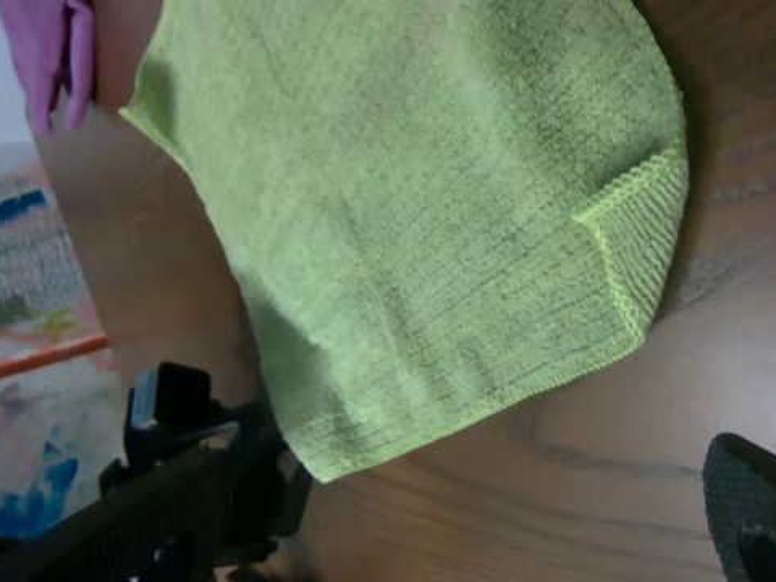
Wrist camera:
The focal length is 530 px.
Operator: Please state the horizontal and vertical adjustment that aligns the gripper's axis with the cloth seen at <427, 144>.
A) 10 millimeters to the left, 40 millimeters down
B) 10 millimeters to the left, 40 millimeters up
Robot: B
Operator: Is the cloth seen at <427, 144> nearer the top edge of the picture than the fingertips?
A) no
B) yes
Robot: B
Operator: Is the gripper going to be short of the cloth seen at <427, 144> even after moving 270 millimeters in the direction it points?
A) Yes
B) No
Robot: B
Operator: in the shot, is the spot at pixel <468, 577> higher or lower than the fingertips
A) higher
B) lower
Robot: B
